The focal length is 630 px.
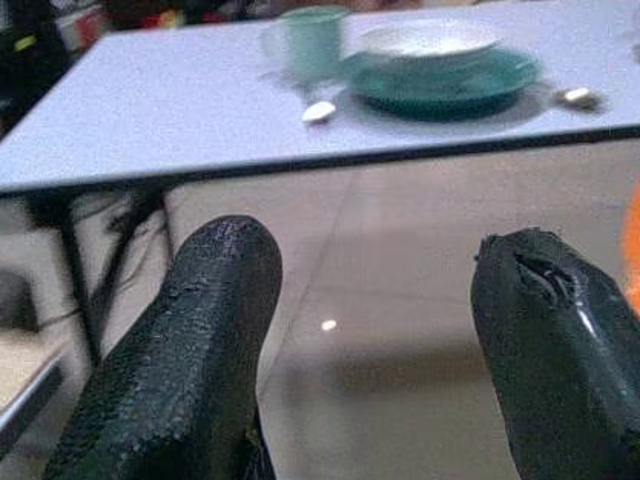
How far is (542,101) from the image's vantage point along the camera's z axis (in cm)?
68.2

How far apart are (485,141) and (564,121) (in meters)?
0.09

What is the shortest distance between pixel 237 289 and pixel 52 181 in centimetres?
59.2

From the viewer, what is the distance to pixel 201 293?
0.245 ft

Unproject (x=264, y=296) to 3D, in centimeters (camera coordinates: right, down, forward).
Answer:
(-0.8, 0.8, 8.7)

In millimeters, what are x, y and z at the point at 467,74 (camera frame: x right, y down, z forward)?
(158, -178, 664)

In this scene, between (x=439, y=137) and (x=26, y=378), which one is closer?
(x=26, y=378)

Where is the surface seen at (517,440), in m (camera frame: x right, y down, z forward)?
(0.025, 0.026, 0.082)

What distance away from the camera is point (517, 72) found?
0.70 meters

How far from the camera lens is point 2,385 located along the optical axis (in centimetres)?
36.9

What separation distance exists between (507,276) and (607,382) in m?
0.02

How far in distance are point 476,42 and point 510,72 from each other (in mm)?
55

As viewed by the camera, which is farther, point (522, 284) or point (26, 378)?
point (26, 378)

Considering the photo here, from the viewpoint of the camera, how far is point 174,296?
2.96 inches

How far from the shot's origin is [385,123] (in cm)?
65.3

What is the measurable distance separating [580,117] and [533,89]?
0.10 meters

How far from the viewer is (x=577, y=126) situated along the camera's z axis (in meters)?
0.62

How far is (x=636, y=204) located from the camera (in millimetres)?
247

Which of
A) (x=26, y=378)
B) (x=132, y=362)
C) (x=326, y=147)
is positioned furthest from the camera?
(x=326, y=147)

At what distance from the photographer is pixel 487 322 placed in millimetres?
93

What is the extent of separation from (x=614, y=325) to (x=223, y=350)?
4.3 centimetres

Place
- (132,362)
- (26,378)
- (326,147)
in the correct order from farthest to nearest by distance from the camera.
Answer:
(326,147)
(26,378)
(132,362)

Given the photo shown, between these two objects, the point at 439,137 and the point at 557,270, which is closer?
the point at 557,270
